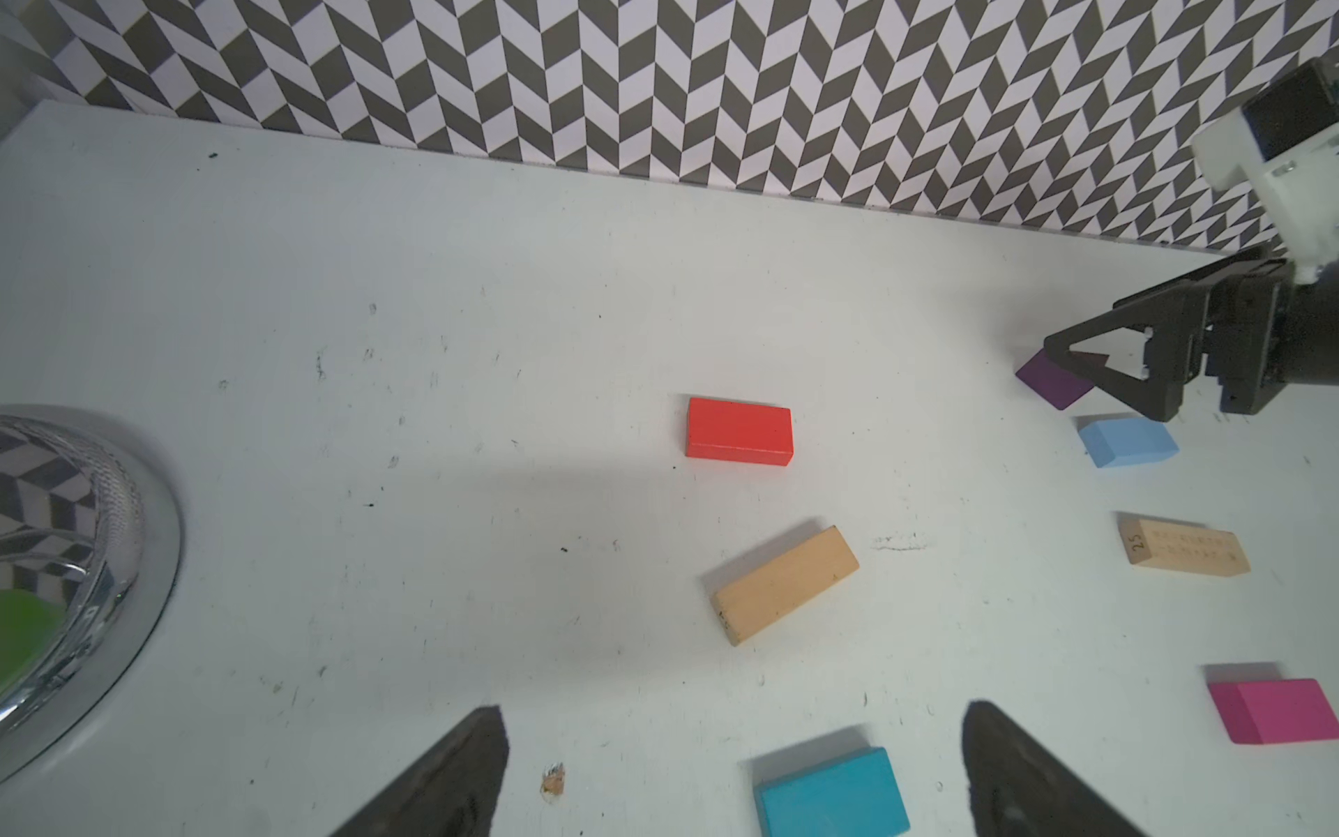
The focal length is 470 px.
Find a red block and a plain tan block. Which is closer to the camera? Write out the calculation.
Red block: at (736, 431), depth ≈ 26.5 cm
Plain tan block: at (755, 600), depth ≈ 22.3 cm
Comparison: 22.3 < 26.5
Answer: plain tan block
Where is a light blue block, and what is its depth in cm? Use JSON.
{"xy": [839, 800], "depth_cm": 19.2}
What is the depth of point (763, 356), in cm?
31.3
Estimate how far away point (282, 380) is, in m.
0.24
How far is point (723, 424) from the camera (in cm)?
26.6
